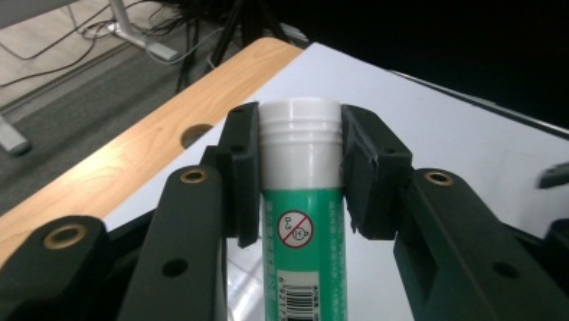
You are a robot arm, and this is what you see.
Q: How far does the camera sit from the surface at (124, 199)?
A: 327 mm
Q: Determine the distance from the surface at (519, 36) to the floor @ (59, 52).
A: 1888 mm
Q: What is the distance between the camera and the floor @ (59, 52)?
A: 1530 mm
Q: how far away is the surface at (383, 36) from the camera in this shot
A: 1126 mm
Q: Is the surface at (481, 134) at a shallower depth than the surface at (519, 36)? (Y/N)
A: Y
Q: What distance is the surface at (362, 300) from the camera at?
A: 255 mm
